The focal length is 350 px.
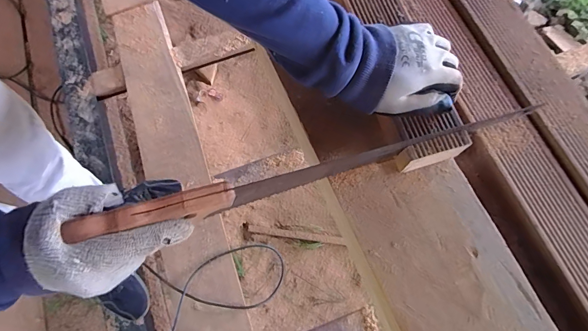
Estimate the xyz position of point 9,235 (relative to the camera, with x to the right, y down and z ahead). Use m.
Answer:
(-0.245, 0.060, 0.292)

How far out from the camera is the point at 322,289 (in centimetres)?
179.7

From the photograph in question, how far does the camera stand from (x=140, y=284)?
0.915 metres

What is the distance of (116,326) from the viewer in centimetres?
91.0

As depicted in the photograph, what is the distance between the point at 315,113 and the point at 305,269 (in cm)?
151.6

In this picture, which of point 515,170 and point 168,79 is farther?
point 168,79

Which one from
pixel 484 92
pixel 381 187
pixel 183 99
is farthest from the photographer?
pixel 183 99

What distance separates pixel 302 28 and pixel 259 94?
1.902m

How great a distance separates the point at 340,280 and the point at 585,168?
1.522 m

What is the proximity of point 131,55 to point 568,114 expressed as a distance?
3.987 ft

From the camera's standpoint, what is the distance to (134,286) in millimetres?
905

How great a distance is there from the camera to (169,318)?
1.104 metres

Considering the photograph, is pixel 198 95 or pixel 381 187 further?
pixel 198 95

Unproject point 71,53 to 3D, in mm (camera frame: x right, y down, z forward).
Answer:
(-785, -396, 1200)

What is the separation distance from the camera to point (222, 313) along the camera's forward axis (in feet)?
3.025

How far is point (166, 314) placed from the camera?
1102 millimetres

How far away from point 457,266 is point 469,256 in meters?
0.019

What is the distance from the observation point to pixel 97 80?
116.1 centimetres

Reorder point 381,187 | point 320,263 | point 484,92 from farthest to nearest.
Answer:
point 320,263 → point 484,92 → point 381,187

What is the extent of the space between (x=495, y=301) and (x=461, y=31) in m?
0.343

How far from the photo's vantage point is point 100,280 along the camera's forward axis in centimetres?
29.2

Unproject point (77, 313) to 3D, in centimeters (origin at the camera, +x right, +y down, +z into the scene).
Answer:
(-108.0, 73.8, 170.0)

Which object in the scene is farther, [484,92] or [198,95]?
[198,95]
